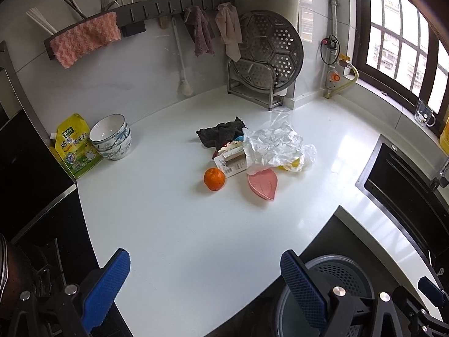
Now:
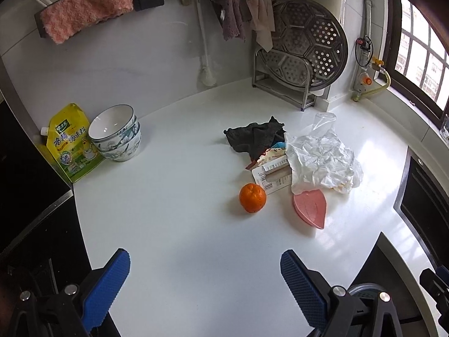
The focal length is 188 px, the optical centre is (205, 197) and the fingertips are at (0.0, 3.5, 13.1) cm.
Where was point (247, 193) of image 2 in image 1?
[208, 175]
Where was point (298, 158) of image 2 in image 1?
[252, 146]
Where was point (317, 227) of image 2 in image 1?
[269, 199]
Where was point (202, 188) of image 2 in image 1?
[177, 175]
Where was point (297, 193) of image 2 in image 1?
[251, 173]
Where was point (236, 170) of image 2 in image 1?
[205, 160]
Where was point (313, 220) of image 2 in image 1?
[267, 195]
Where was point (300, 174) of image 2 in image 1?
[253, 158]
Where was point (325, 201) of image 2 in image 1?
[277, 179]
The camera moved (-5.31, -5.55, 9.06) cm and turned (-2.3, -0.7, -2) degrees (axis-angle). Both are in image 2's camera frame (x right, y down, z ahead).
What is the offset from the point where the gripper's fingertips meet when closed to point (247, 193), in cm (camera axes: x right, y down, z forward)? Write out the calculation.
In image 1: (208, 175)
Lens distortion: small
Without the rotation = (208, 175) rotated by (2.3, 0.7, 2) degrees = (211, 167)
Shift in x = 211 - 247 = -36 px
Pixels from centre = 211 - 205 = 6 px
Depth = (focal length × move right - pixels from centre × move ahead) / shift = (188 × (-5.31) - 6 × 9.06) / (-36) = (-998.28 - 54.36) / (-36) = -1052.64 / (-36) = 29.2 cm
Right of the camera ≈ 6.7 cm
Down from the camera ≈ -0.7 cm
From the fingertips = (right, down, depth) - fingertips = (6.7, -0.7, 29.2) - (0.0, 3.5, 13.1) = (6.7, -4.2, 16.1) cm
If I closed now, would that point be between the fingertips? no
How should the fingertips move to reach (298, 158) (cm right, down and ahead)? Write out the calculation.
In image 1: (252, 146)
Lens distortion: too large to triangulate
Depth by eye ≈ 30.1 cm
Right of the camera ≈ 16.7 cm
Down from the camera ≈ -7.1 cm
From the fingertips = (right, down, depth) - fingertips = (16.7, -7.1, 30.1) - (0.0, 3.5, 13.1) = (16.7, -10.6, 17.0) cm
If I closed now, would that point be between the fingertips? no
